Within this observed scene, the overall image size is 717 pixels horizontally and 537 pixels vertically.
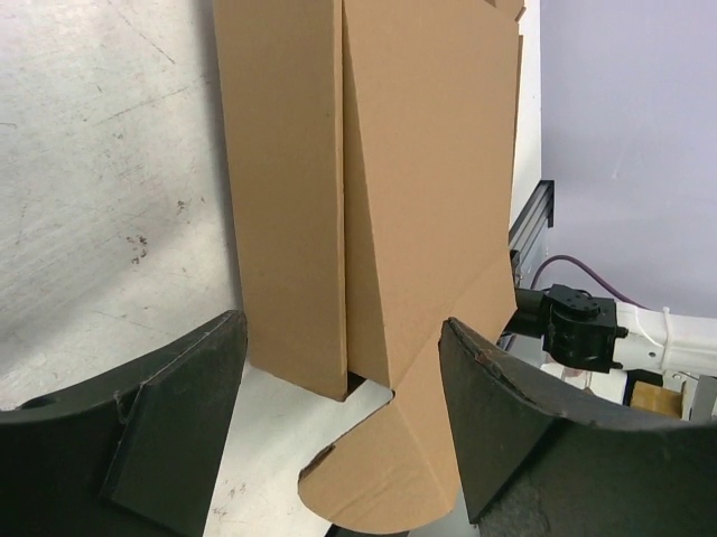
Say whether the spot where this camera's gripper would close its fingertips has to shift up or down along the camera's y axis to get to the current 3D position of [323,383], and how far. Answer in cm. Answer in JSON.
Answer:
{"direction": "down", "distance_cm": 3.2}

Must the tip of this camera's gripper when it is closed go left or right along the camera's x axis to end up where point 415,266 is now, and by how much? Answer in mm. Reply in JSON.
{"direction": "right", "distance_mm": 33}

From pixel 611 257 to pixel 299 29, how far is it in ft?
2.608

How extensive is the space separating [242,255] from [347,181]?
0.065 metres

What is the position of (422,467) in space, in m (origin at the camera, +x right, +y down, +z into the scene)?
(0.028, 0.083, 0.187)

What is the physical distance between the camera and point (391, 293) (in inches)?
7.32

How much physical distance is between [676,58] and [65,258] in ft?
2.429

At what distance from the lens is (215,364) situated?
119 mm

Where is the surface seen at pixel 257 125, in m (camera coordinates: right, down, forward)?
(-0.039, -0.058, 0.173)

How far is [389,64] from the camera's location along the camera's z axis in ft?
0.571

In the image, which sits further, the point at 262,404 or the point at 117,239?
the point at 262,404

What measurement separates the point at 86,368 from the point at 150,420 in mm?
109

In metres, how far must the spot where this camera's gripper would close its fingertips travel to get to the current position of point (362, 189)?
0.051

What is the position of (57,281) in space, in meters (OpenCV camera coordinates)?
(-0.107, 0.003, 0.156)

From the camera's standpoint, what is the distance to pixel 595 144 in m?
0.695

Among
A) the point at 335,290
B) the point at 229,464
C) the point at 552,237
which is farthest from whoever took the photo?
the point at 552,237

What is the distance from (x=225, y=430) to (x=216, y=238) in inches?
4.18

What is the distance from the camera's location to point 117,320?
0.579ft

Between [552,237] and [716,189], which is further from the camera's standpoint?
[552,237]

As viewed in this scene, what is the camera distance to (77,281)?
16.2 centimetres

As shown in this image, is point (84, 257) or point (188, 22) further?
point (188, 22)

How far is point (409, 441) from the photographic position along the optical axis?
0.187 meters

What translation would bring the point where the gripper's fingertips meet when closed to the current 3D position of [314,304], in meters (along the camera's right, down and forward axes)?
(-0.013, -0.004, 0.036)

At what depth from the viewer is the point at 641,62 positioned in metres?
0.606

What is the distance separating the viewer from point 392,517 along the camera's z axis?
0.605ft

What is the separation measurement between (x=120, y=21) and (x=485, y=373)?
17.5 cm

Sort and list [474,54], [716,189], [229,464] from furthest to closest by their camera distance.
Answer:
[716,189] → [474,54] → [229,464]
